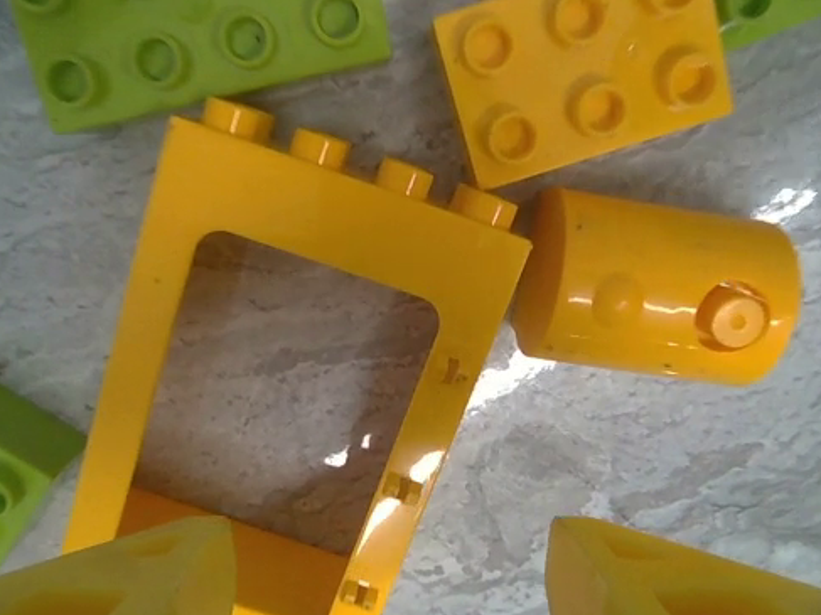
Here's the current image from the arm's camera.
In a left-to-right mirrored copy of this picture, which half holds the long lime green brick located at (196, 9): left or right?
Answer:
right
Someone meant to say 'the left one' of the long lime green brick located at (196, 9) and the orange-yellow six-stud brick located at (584, 59), as the camera sees them, but said 'the right one' by mistake. Which did they intend, the long lime green brick located at (196, 9) or the orange-yellow six-stud brick located at (584, 59)?
Answer:
the long lime green brick
Which edge of the photo, left or right, is the orange-yellow six-stud brick located at (584, 59) nearer to?
Answer:
right
